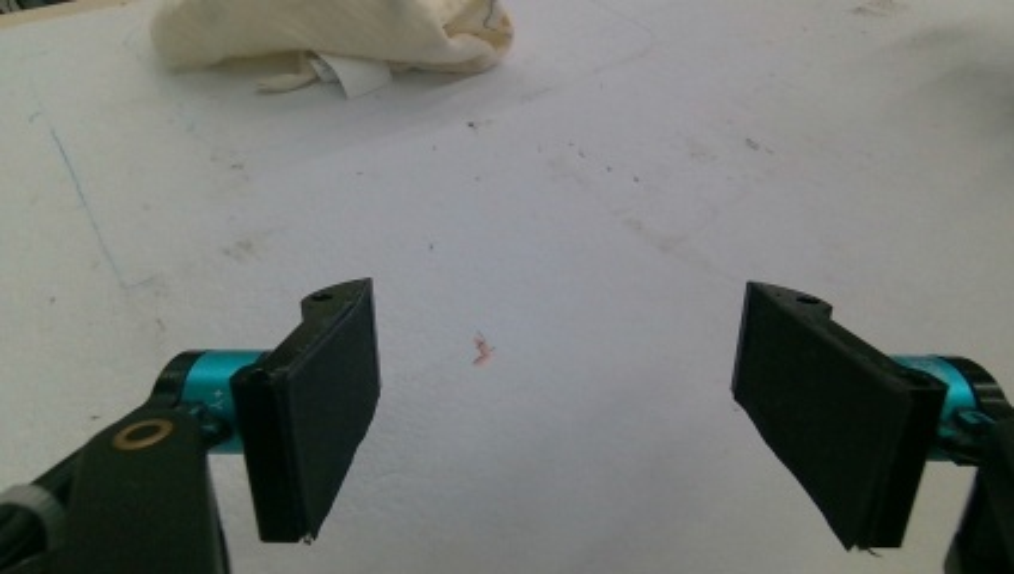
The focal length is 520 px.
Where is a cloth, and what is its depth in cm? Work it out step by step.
Position in the image: (336, 37)
Edge pixels: (154, 45), (510, 45)
Apparent span = 510 − 154 = 356 px
Physical span ≈ 19.4 cm
Distance = focal length × physical span ÷ apparent span = 520 × 19.4 ÷ 356 = 28.3 cm
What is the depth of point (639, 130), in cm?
27.5
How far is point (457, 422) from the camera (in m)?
0.17
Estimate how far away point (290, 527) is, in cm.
7.2
